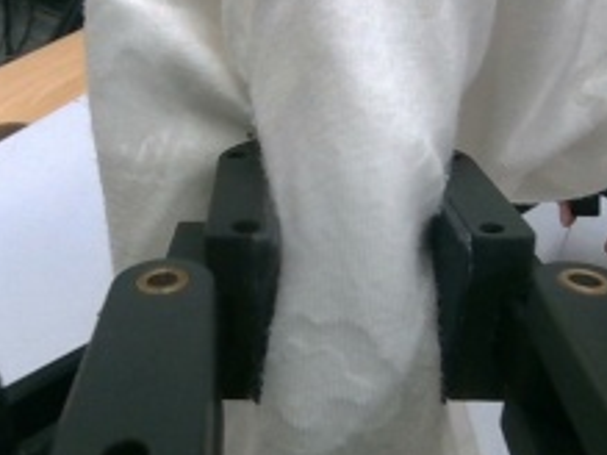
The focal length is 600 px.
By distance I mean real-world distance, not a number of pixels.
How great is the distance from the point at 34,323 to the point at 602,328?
0.325m

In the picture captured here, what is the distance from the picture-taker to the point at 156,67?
0.332 feet

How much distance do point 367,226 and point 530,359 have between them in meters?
0.028

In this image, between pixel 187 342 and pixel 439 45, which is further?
pixel 439 45

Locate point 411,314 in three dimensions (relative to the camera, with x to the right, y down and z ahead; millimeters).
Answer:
(16, 13, 88)

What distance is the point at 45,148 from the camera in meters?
0.439

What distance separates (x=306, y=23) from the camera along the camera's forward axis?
0.289 feet

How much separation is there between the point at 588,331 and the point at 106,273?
0.338 metres

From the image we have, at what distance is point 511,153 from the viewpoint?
12.6 centimetres

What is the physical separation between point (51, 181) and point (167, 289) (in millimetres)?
376

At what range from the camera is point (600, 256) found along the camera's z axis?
465mm

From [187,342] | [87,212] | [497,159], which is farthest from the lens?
[87,212]

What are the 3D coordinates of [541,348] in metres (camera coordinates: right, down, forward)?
(0.030, 0.015, 0.075)

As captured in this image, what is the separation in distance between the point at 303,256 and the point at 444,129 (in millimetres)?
31

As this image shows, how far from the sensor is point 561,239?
47.0cm

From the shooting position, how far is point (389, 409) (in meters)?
0.086

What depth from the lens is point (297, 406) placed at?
86 millimetres

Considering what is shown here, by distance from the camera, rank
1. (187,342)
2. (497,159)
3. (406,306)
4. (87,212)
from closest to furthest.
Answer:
(187,342)
(406,306)
(497,159)
(87,212)

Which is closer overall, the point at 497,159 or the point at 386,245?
the point at 386,245

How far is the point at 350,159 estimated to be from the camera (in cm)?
8.6

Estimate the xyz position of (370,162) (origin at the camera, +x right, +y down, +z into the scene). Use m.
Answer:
(0.009, -0.009, 0.086)

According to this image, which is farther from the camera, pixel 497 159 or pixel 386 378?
pixel 497 159

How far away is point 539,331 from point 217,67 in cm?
6.5
